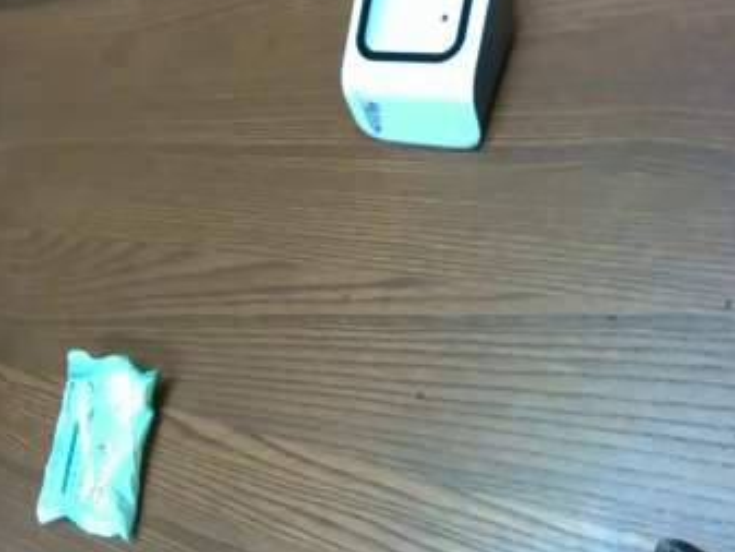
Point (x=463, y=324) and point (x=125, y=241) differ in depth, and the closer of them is point (x=463, y=324).
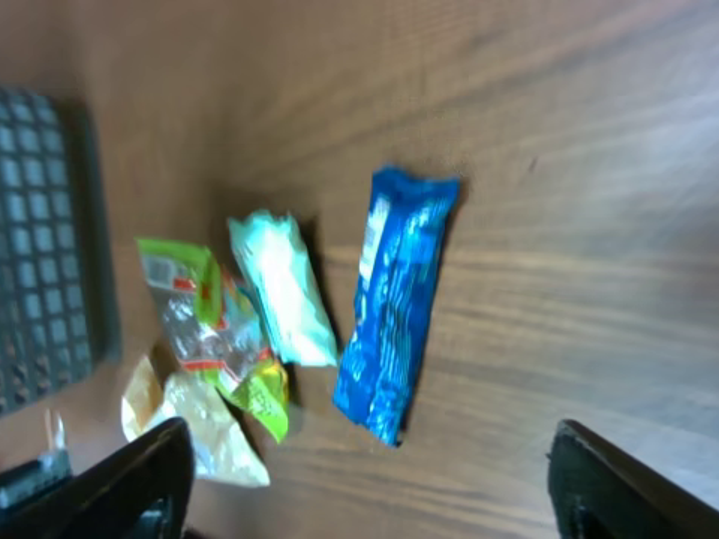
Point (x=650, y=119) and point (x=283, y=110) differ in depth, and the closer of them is point (x=650, y=119).
